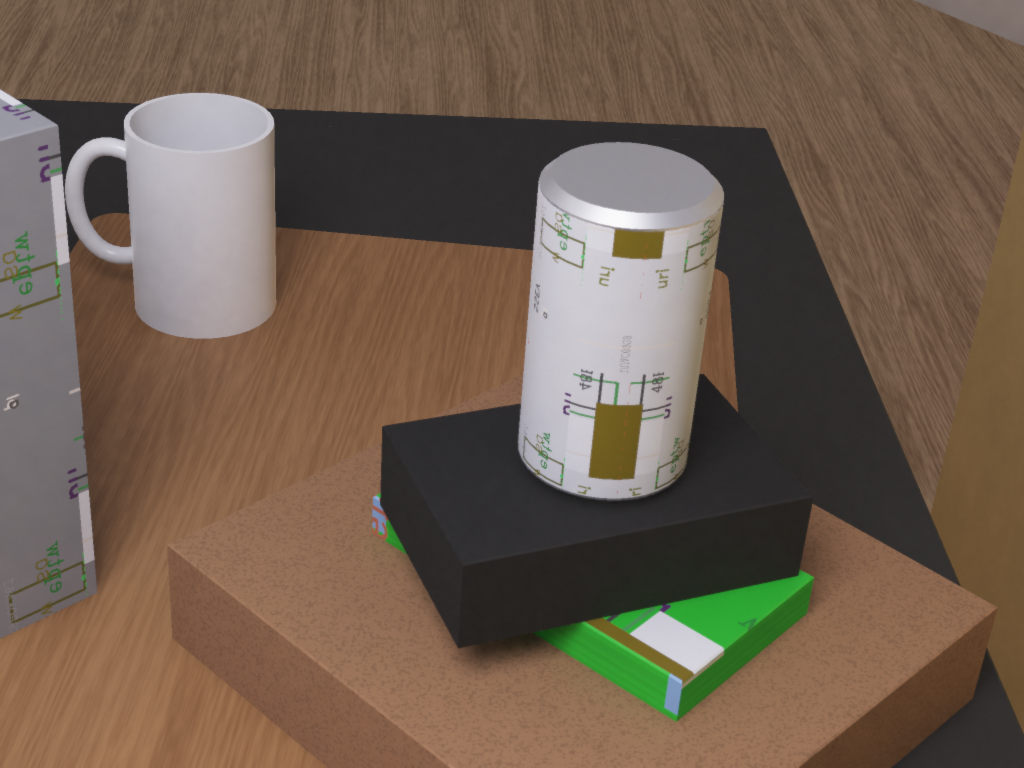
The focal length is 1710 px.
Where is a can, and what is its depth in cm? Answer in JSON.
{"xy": [617, 318], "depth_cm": 60.1}
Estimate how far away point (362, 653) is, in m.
0.66
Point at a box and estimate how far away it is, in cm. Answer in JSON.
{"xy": [577, 549], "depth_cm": 62.9}
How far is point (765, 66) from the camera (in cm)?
303.7
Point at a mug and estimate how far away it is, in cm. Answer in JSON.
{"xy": [192, 212], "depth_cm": 90.5}
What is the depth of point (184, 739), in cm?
68.5
